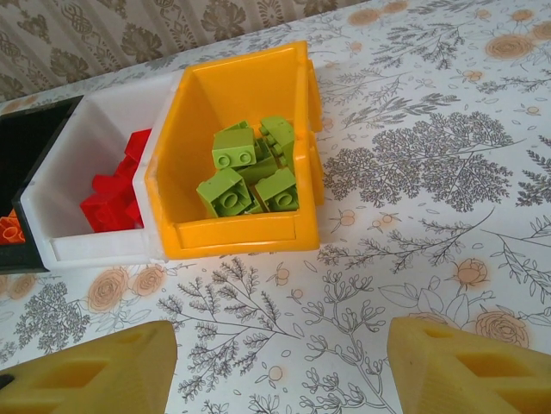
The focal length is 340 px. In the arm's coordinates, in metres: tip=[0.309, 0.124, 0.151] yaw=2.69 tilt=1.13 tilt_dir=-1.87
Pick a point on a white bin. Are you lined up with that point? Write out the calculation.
White bin: pixel (89, 148)
Where the gripper would land if lowered vertically: (350, 405)
Offset right in the image ≈ -0.221 m
Offset up in the image ≈ 0.227 m
Image right, in the arm's axes = (cos(yaw), sin(yaw)) = (cos(2.69), sin(2.69)) = (-0.900, 0.436)
Image up, in the arm's axes = (-sin(yaw), cos(yaw)) = (-0.436, -0.900)
Move = offset right · image right + offset up · image up = -0.221 · (-0.900, 0.436) + 0.227 · (-0.436, -0.900) = (0.100, -0.301) m
Target = tip + move = (0.309, 0.124) + (0.100, -0.301) = (0.409, -0.177) m
Length of the move = √(0.100² + (-0.301)²) = 0.317 m
Lined up (within 0.02 m)? 0.317 ≥ 0.02, so no
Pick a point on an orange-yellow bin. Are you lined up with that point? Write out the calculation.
Orange-yellow bin: pixel (253, 86)
Where the gripper would land if lowered vertically: (350, 405)
Offset right in the image ≈ -0.047 m
Offset up in the image ≈ 0.259 m
Image right, in the arm's axes = (cos(yaw), sin(yaw)) = (cos(2.69), sin(2.69)) = (-0.900, 0.436)
Image up, in the arm's axes = (-sin(yaw), cos(yaw)) = (-0.436, -0.900)
Move = offset right · image right + offset up · image up = -0.047 · (-0.900, 0.436) + 0.259 · (-0.436, -0.900) = (-0.071, -0.254) m
Target = tip + move = (0.309, 0.124) + (-0.071, -0.254) = (0.238, -0.130) m
Length of the move = √((-0.071)² + (-0.254)²) = 0.264 m
Lined up (within 0.02 m)? 0.264 ≥ 0.02, so no
